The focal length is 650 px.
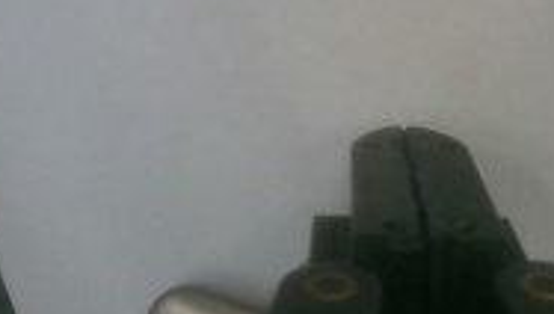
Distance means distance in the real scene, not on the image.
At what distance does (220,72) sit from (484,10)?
51 mm

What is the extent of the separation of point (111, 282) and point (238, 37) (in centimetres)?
5.2

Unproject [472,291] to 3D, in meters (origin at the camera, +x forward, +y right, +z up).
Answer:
(0.074, 0.023, -0.016)

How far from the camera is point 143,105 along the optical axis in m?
0.129

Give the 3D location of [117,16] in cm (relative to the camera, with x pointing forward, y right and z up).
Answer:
(13.4, -3.2, 2.9)

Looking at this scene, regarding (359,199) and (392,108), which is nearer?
(359,199)

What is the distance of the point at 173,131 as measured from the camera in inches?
4.97

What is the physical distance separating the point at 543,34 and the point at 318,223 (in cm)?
5.6

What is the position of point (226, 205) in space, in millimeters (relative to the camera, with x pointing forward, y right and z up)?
(121, -9, -9)

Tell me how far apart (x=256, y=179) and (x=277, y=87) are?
0.70 inches

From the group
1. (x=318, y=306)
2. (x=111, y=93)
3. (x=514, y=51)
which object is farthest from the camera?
(x=111, y=93)

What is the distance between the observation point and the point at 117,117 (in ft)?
0.426

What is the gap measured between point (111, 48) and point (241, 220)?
4.5 centimetres

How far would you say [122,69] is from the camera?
5.17 inches

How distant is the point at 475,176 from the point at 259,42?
56 millimetres

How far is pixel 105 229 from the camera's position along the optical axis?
127 mm

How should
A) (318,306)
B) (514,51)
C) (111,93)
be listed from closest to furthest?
(318,306) → (514,51) → (111,93)

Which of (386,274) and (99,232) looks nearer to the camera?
(386,274)

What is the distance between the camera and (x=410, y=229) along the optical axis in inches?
2.95

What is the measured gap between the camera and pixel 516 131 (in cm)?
10.8

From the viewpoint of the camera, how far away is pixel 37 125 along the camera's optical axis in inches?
5.30

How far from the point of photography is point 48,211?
131mm

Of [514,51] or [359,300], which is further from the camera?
[514,51]
